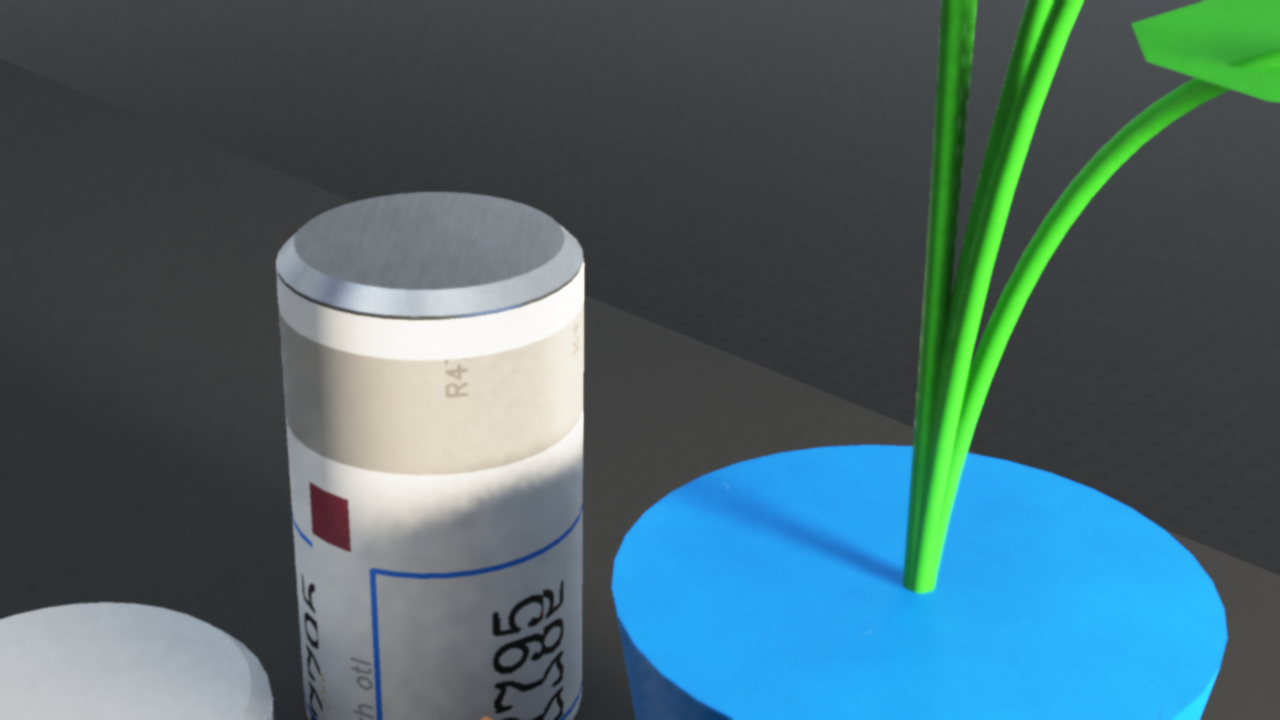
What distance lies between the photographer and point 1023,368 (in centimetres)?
268.3

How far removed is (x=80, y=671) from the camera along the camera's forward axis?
421mm

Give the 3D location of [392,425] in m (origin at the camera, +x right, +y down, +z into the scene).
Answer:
(-0.051, 0.014, 0.402)

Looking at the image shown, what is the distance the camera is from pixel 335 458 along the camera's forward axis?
411 millimetres

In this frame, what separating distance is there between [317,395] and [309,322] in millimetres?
16

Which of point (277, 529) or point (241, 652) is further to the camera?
point (277, 529)

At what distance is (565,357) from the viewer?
415mm

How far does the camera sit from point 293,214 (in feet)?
2.540

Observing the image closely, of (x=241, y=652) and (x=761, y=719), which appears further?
(x=241, y=652)

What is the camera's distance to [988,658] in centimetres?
32.2

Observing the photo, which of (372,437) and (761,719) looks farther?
(372,437)

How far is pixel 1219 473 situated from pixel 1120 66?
1814 mm

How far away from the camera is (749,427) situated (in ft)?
2.003

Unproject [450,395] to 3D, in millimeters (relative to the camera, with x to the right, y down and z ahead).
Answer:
(-39, 7, 399)

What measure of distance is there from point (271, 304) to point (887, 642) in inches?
16.15

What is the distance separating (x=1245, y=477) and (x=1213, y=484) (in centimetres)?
4.9

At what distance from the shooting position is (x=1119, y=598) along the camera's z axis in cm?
34.0

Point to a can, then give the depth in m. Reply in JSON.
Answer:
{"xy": [436, 458], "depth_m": 0.405}
